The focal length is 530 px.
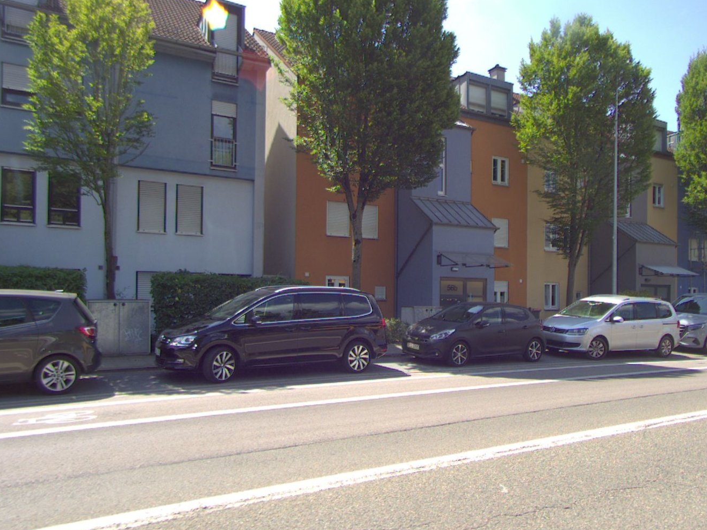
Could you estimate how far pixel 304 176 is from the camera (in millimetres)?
19686

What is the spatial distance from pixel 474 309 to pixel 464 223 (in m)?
7.41

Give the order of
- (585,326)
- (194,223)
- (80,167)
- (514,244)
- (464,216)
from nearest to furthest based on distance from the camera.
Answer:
(80,167)
(585,326)
(194,223)
(464,216)
(514,244)

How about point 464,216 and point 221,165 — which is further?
point 464,216

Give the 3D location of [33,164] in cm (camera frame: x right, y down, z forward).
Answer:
(-763, -229, 1282)

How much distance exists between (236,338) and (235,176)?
9.10 meters

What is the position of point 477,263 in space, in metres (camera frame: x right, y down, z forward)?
(4.73, -0.04, 20.04)

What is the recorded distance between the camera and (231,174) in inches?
694

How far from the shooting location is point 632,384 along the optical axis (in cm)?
854

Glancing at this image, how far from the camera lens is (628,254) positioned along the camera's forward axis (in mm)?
24245

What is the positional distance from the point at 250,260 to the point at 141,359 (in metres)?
6.93

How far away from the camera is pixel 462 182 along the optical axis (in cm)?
2166

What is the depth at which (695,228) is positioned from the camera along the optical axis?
30004 mm

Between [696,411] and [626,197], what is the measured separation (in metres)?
17.9

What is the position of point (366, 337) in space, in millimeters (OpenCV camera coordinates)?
(268, 1505, 11345)

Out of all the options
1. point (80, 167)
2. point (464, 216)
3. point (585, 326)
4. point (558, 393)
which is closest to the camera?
point (558, 393)

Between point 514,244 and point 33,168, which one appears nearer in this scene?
point 33,168

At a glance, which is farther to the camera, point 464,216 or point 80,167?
point 464,216

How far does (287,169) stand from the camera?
787 inches

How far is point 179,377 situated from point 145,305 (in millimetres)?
3495

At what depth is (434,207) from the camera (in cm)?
2006

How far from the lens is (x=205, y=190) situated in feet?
56.7

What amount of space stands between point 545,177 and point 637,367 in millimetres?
11448
